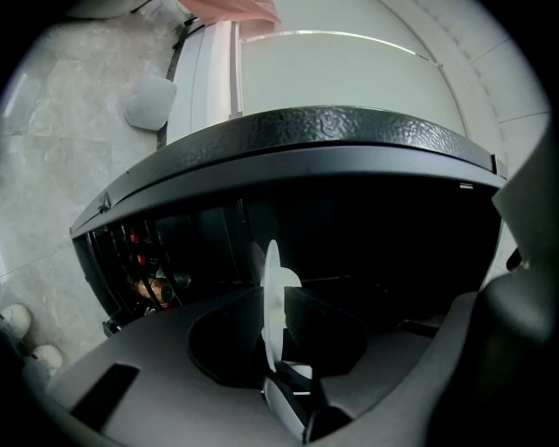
Operator: How far away does the spot at pixel <286, 101> sit from the point where this was shot in inches?
Robot: 23.5 inches.
Operator: Compute the norm of the vector from the spot at pixel <174, 120> to the spot at pixel <258, 225>. Give it in inches.
Robot: 28.8 inches.
Operator: I'm trying to tell which is farther from the camera, the spot at pixel <320, 278> or the spot at pixel <174, 120>.
Robot: The spot at pixel <174, 120>.
Operator: Out of the spot at pixel <273, 230> and the spot at pixel <217, 113>, which is closer in?
Robot: The spot at pixel <273, 230>.
Operator: What's the camera depth reading for the spot at pixel <258, 225> in inches?
Robot: 12.7 inches.
Operator: What's the range from the camera to the spot at pixel <179, 278> in inches?
Robot: 11.5 inches.
